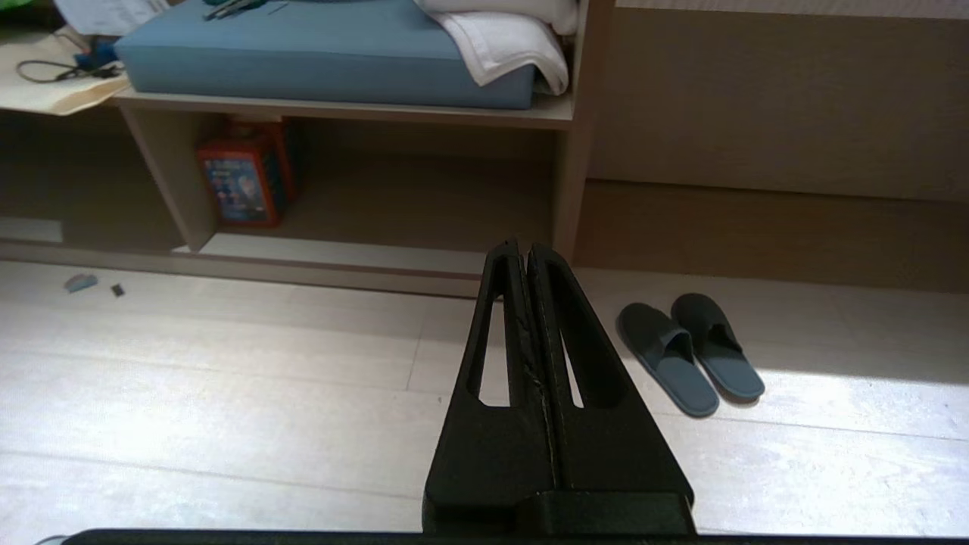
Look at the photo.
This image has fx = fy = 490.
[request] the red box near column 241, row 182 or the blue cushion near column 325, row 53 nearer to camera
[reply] the blue cushion
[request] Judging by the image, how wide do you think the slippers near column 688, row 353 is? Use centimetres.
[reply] 10.2 cm
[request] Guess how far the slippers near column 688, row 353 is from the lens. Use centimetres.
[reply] 94.0 cm
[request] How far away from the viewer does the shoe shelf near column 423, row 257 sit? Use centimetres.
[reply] 107.1 cm
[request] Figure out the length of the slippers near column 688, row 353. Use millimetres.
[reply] 261 mm
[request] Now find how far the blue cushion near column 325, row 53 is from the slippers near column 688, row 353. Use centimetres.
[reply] 84.0 cm
